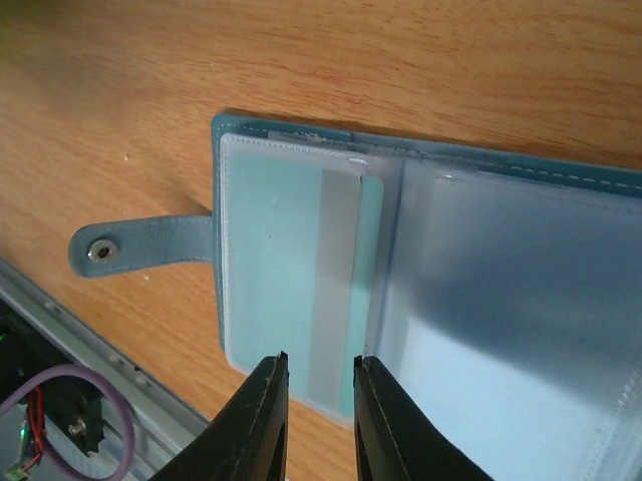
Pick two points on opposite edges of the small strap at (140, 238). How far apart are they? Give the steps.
Actual span ~ 1.9 cm
Edge pixels: (138, 220), (144, 268)
Apparent span = sqrt((144 - 138)**2 + (268 - 220)**2) = 48 px
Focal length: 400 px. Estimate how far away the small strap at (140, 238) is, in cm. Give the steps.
Depth = focal length * actual span / apparent span = 400 * 1.9 / 48 = 15.8 cm
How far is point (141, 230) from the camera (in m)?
0.150
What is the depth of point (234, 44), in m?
0.133
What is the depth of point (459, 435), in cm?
11.8
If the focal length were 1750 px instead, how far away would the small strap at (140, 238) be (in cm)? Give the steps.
Depth = focal length * actual span / apparent span = 1750 * 1.9 / 48 = 69.3 cm
